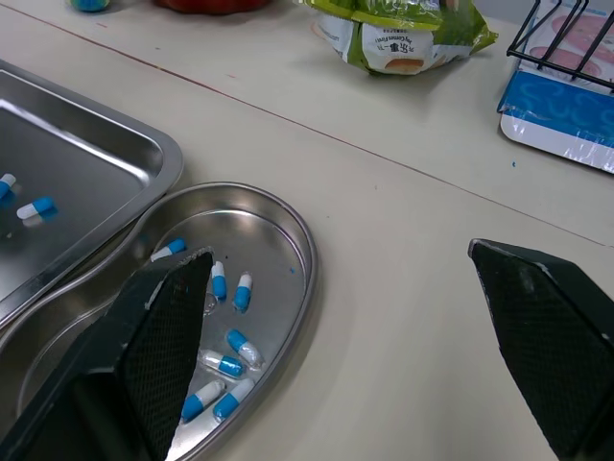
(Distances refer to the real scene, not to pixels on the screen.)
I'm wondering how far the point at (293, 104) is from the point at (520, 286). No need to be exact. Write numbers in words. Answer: thirty centimetres
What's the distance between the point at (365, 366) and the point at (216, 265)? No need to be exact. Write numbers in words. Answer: ten centimetres
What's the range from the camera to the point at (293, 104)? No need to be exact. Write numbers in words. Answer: thirty-four centimetres
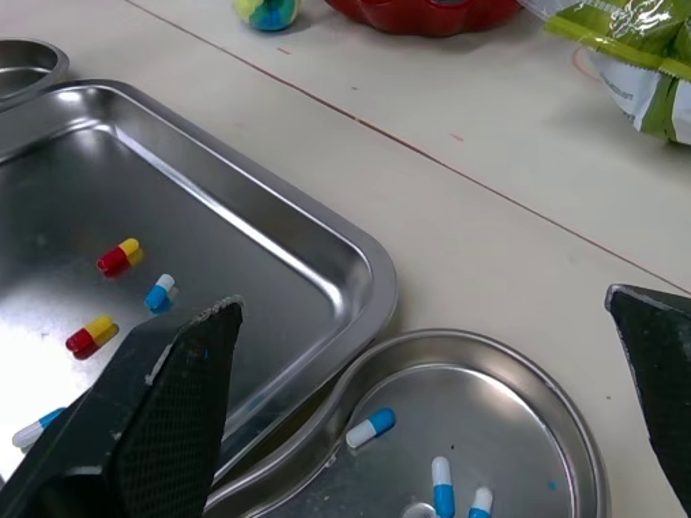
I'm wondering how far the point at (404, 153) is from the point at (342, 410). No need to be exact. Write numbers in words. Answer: nineteen centimetres
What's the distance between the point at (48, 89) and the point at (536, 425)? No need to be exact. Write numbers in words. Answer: thirty-seven centimetres
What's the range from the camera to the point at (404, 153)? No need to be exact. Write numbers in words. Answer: thirty-five centimetres
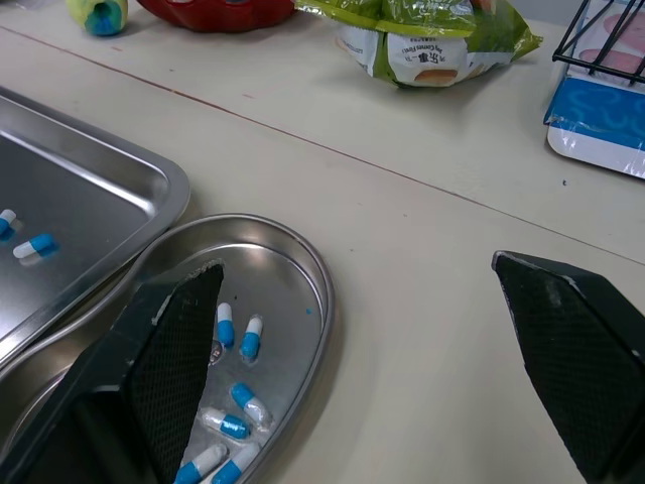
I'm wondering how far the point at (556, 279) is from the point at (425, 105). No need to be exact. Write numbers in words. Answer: thirty-one centimetres
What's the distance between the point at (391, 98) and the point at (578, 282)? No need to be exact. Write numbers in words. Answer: thirty-two centimetres
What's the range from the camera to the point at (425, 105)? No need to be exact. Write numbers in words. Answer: thirty-six centimetres
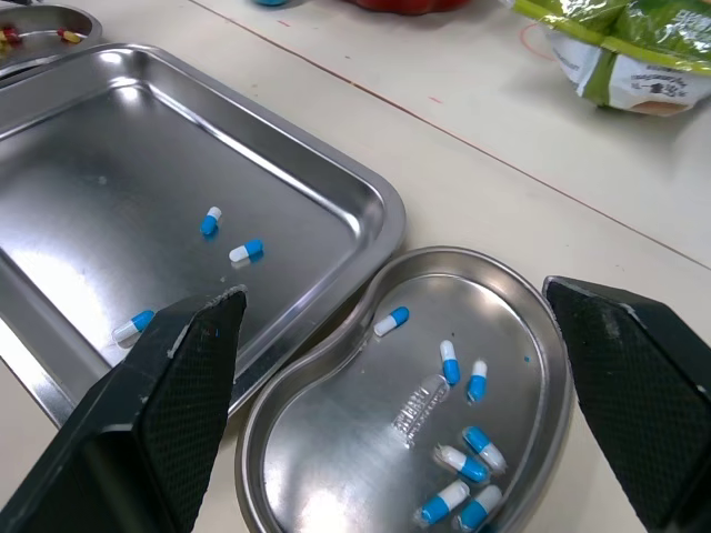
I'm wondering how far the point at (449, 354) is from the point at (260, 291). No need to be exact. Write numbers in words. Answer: eleven centimetres
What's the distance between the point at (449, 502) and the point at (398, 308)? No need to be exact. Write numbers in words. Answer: ten centimetres
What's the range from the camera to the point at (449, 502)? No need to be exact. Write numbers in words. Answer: eighteen centimetres
